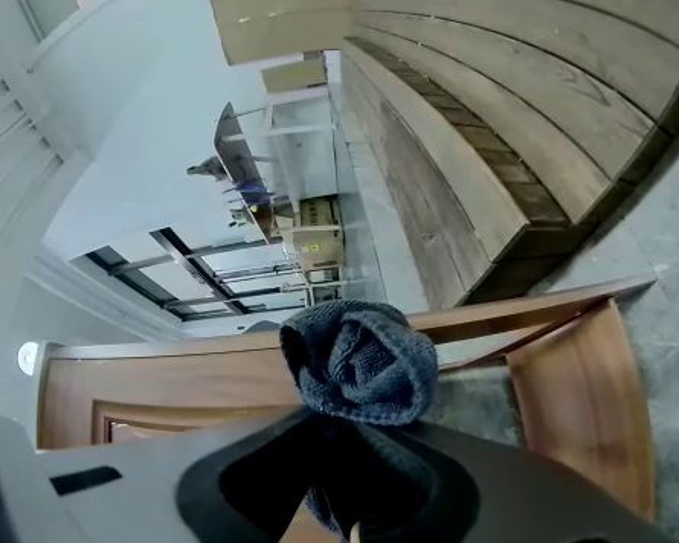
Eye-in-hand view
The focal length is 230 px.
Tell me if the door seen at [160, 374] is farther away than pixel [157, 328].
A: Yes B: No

B

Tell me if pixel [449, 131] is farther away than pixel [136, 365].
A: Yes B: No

A

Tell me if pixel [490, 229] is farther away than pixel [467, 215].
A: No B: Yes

A

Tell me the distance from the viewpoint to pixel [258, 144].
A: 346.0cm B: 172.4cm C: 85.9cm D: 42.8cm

B

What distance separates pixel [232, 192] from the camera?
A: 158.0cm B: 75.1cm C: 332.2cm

A

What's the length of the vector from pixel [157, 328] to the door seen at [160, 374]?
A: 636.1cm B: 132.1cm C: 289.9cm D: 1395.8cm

A

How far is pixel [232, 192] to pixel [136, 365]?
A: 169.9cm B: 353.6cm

A

